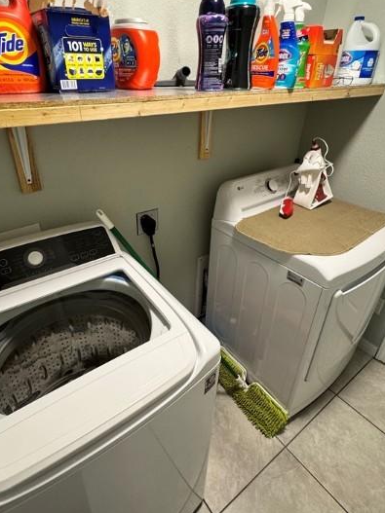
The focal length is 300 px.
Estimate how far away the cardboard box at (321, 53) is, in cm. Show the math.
Endpoints: (320, 25), (319, 88)
Physical size ≈ 25.0 cm
Apparent size = sqrt((320 - 319)^2 + (88 - 25)^2) = 63 px
Distance from the camera = focal length * physical size / apparent size = 300 * 25.0 / 63 = 119.0 cm
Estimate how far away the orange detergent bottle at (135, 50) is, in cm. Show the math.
Endpoints: (134, 18), (139, 90)
Physical size ≈ 22.4 cm
Apparent size = sqrt((139 - 134)^2 + (90 - 18)^2) = 72 px
Distance from the camera = focal length * physical size / apparent size = 300 * 22.4 / 72 = 93.3 cm
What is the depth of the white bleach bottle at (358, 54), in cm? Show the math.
Endpoints: (363, 15), (344, 85)
Physical size ≈ 32.0 cm
Apparent size = sqrt((363 - 344)^2 + (85 - 15)^2) = 73 px
Distance from the camera = focal length * physical size / apparent size = 300 * 32.0 / 73 = 131.5 cm
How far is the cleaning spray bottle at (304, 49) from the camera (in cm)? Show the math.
Endpoints: (302, 1), (302, 87)
Physical size ≈ 32.8 cm
Apparent size = 87 - 1 = 86 px
Distance from the camera = focal length * physical size / apparent size = 300 * 32.8 / 86 = 114.4 cm
